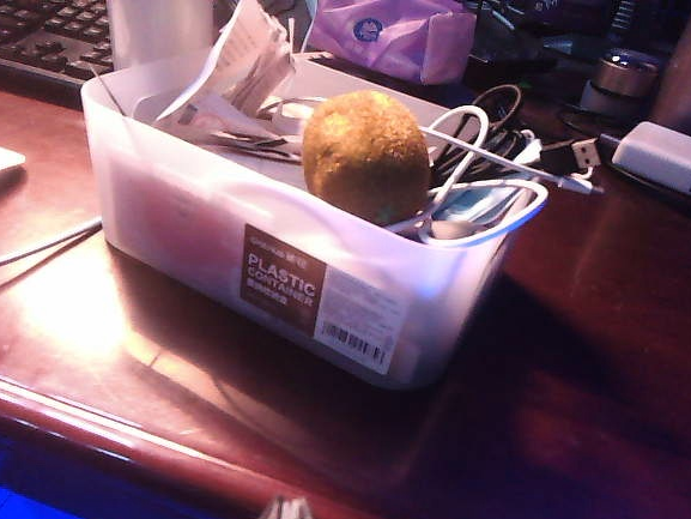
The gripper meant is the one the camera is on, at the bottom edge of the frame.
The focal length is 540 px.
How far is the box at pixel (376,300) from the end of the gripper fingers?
around 14.3 cm
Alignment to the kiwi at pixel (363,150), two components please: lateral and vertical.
right 1.6 cm, then up 1.8 cm
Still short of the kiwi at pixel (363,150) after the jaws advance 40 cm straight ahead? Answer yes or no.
no
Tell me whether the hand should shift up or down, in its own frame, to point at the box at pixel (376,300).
down
